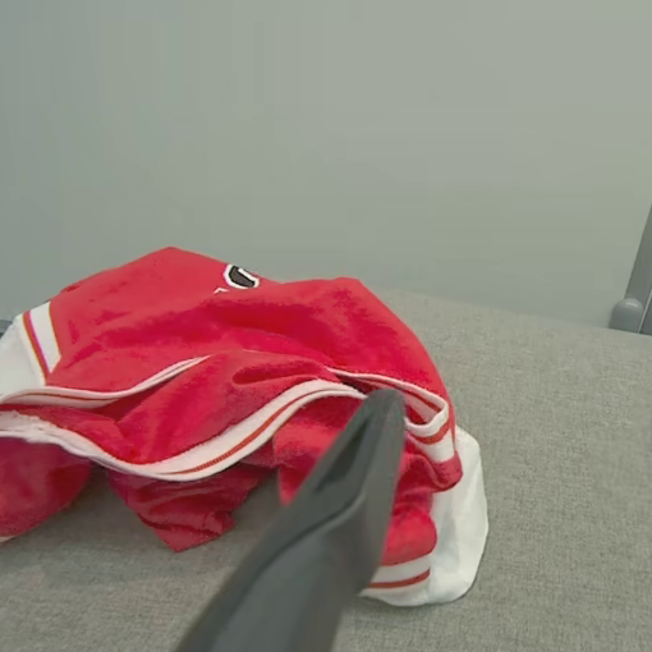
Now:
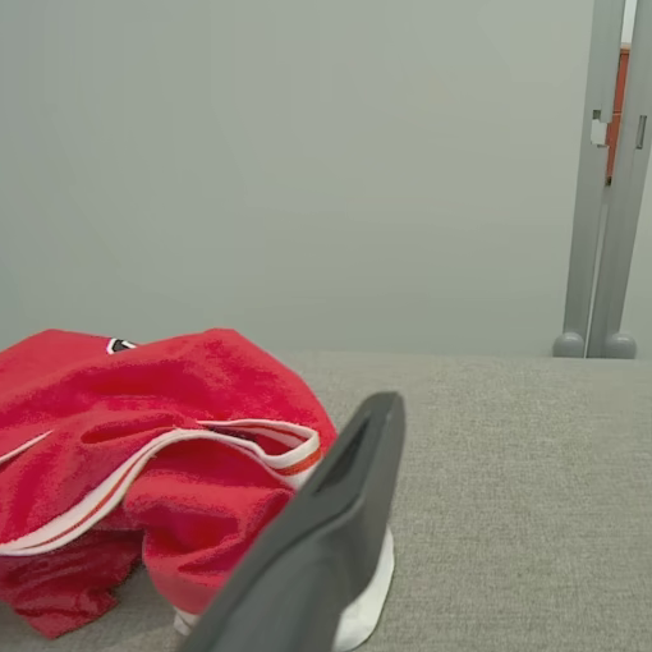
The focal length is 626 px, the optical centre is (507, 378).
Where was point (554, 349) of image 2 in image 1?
[613, 314]
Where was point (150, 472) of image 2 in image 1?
[295, 420]
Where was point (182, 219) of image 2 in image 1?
[267, 131]
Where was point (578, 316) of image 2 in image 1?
[642, 283]
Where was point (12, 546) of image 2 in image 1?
[158, 468]
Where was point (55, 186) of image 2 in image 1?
[147, 80]
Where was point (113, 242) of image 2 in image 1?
[196, 145]
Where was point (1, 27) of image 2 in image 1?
out of view
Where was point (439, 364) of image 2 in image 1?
[521, 326]
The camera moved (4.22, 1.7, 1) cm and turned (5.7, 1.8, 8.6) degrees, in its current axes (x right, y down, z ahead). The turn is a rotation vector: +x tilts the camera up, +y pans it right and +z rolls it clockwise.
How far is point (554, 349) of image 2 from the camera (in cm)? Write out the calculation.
In image 1: (613, 314)
Lens distortion: small
Without the rotation = (613, 314) rotated by (-5.7, -1.8, -8.6) degrees = (586, 363)
Parallax in x = 586 - 554 = 32 px
Pixels from centre = 586 - 507 = 79 px
Depth = (focal length * move right - pixels from centre * move ahead) / parallax = (626 * 4.22 - 79 * 1) / 32 = (2641.72 - 79) / 32 = 2562.72 / 32 = 80.1 cm
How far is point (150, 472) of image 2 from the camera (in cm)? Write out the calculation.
In image 1: (295, 420)
Lens distortion: small
Without the rotation = (295, 420) rotated by (-5.7, -1.8, -8.6) degrees = (283, 518)
Parallax in x = 283 - 150 = 133 px
Pixels from centre = 283 - 507 = -224 px
Depth = (focal length * move right - pixels from centre * move ahead) / parallax = (626 * 4.22 - (-224) * 1) / 133 = (2641.72 - (-224)) / 133 = 2865.72 / 133 = 21.5 cm
